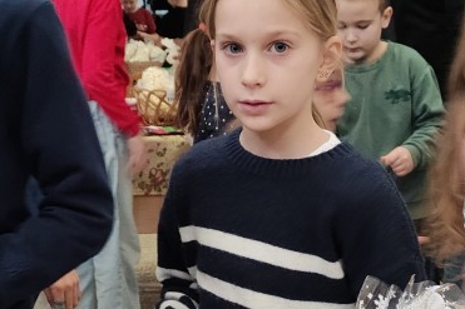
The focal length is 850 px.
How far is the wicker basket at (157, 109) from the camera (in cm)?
408.6
